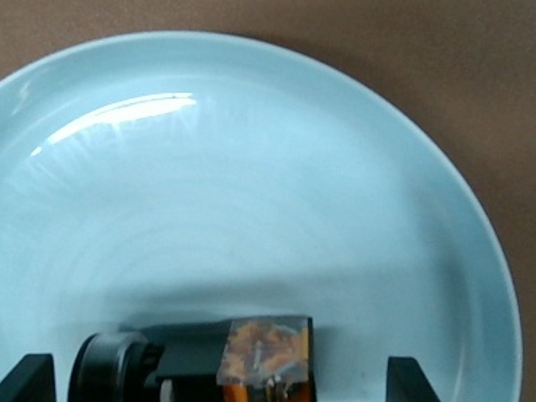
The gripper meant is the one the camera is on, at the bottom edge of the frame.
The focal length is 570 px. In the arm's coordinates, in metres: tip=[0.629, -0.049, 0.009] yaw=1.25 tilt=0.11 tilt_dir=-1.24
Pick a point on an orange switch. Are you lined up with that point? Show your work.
Orange switch: at (208, 401)
Where the gripper would land: (220, 387)
Gap right in the picture ≈ 0.000 m
Gap up in the picture ≈ 0.009 m (as if seen from straight overhead; perspective puts the point's pixel below the landing spot)
Picture right, in the arm's axes = (cos(yaw), sin(yaw)) = (cos(1.25), sin(1.25)) = (0.315, 0.949)
Picture up, in the arm's axes = (-sin(yaw), cos(yaw)) = (-0.949, 0.315)
Move = gap right · picture right + gap up · picture up = 0.000 · (0.315, 0.949) + 0.009 · (-0.949, 0.315) = (-0.009, 0.003) m
New position = tip + move = (0.629, -0.049) + (-0.009, 0.003) = (0.620, -0.046) m
Distance to move = √((-0.009)² + 0.003²) = 0.009 m
Lined up (within 0.02 m)? 0.009 < 0.02, so yes
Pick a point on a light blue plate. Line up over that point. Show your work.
Light blue plate: at (222, 183)
Where the gripper would land: (220, 387)
Gap right in the picture ≈ 0.000 m
Gap up in the picture ≈ 0.059 m
Picture right, in the arm's axes = (cos(yaw), sin(yaw)) = (cos(1.25), sin(1.25)) = (0.315, 0.949)
Picture up, in the arm's axes = (-sin(yaw), cos(yaw)) = (-0.949, 0.315)
Move = gap right · picture right + gap up · picture up = 0.000 · (0.315, 0.949) + 0.059 · (-0.949, 0.315) = (-0.056, 0.019) m
New position = tip + move = (0.629, -0.049) + (-0.056, 0.019) = (0.573, -0.030) m
Distance to move = √((-0.056)² + 0.019²) = 0.059 m
Lined up already (within 0.02 m)? 0.059 ≥ 0.02, so no
